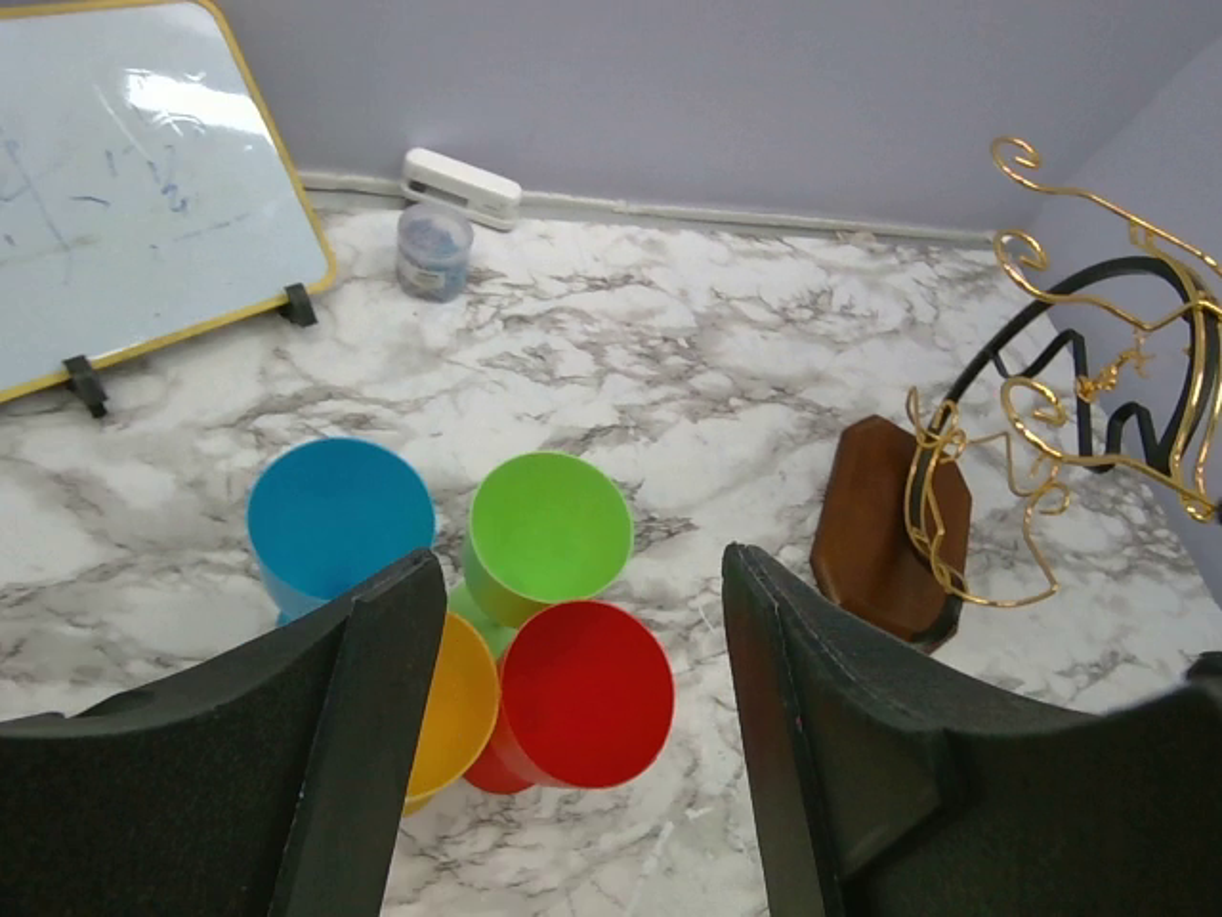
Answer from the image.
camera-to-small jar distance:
0.59 m
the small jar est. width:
0.05 m
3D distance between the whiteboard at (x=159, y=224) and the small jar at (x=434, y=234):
0.19 m
